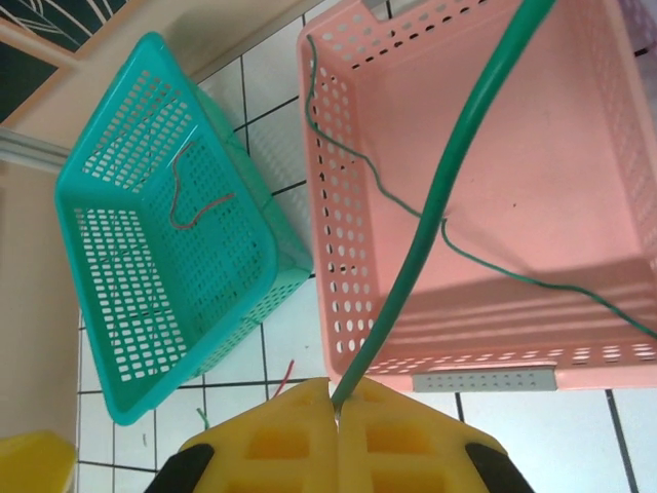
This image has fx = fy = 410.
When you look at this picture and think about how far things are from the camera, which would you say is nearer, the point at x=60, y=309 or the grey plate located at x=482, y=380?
the grey plate located at x=482, y=380
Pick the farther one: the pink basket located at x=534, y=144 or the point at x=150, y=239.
the point at x=150, y=239
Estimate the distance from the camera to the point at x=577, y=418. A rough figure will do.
around 27 cm
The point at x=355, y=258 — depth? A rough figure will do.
around 34 cm
